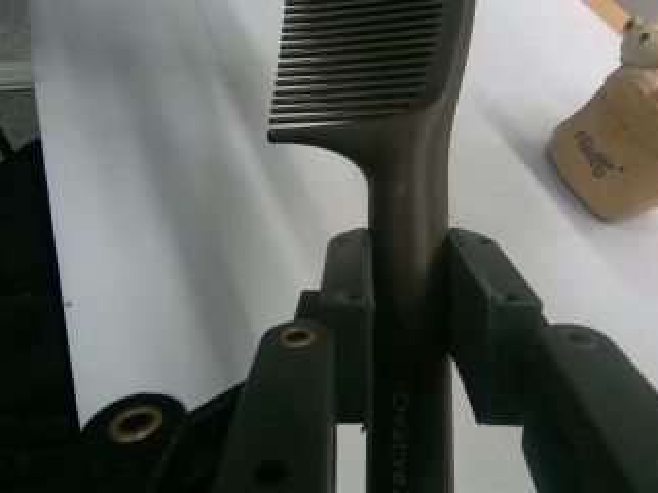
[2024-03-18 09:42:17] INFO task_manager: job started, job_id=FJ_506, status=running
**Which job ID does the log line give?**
The job ID in the log line is FJ_506.

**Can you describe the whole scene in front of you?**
A dark comb is held upright in view between the two black jaws of my gripper, with its teeth pointing left. Below it is a white surface, and a tan container with dark lettering and a small animal figure on top stands at the right. Something black is visible along the left edge.

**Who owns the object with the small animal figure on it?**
I can't tell from the photo.

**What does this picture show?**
My gripper is holding a dark comb by its handle above a white surface, with a tan container topped by an animal figure nearby.

**At what distance from the camera does point (173, 263) appear (millimetres)?**
Depth: 220 millimetres.

